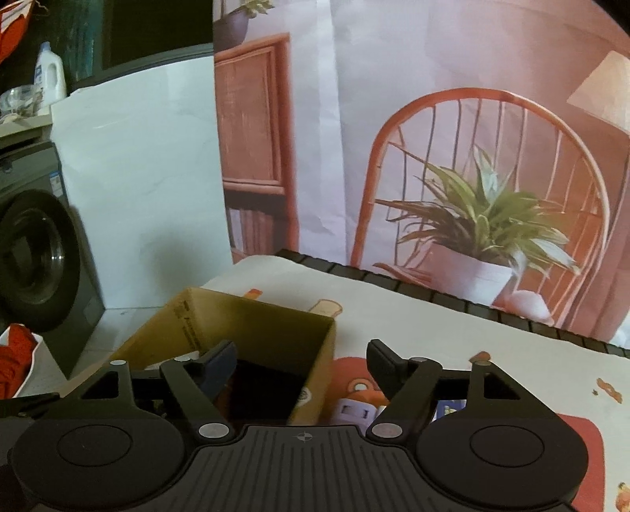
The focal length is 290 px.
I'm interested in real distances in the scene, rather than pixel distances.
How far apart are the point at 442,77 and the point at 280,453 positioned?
0.44m

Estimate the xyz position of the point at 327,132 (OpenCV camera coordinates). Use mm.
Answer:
(42, -229, 435)

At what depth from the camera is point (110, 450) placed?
4.2 cm

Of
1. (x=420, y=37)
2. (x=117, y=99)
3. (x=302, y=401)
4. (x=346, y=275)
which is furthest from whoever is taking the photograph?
(x=117, y=99)

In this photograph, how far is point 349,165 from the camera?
0.45 m

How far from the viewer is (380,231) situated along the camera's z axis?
0.48m

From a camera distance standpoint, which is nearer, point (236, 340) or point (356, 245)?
point (236, 340)

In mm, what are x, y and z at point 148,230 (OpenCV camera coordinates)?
(-594, -170, 1029)

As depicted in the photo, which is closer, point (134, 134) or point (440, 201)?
point (440, 201)

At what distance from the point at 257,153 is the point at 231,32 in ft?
0.87

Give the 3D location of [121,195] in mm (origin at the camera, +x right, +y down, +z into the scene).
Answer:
(-686, -301, 940)

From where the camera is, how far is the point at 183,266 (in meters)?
1.13

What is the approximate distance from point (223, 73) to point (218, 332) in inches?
19.63

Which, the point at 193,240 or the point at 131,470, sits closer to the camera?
the point at 131,470

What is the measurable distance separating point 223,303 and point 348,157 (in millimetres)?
310

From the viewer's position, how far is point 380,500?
0.04 m

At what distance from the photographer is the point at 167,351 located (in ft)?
0.82

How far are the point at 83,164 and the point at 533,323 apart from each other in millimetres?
1406

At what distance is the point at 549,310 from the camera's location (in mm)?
352

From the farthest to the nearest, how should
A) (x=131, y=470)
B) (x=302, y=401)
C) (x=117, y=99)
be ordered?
(x=117, y=99)
(x=302, y=401)
(x=131, y=470)

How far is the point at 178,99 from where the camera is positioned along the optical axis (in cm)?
79.5

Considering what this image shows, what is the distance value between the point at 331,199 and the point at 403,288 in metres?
0.19

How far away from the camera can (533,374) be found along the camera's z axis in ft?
0.91
